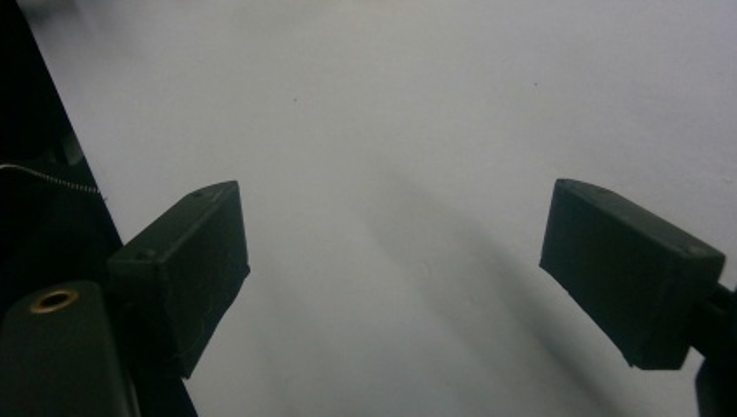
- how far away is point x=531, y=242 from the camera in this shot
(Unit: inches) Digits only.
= 5.2
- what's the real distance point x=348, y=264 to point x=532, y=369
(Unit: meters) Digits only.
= 0.073
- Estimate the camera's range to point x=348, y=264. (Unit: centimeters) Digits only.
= 15.0
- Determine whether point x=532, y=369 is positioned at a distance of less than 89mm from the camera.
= nope
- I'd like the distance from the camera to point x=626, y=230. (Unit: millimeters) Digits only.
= 72
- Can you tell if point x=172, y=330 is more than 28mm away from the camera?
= yep
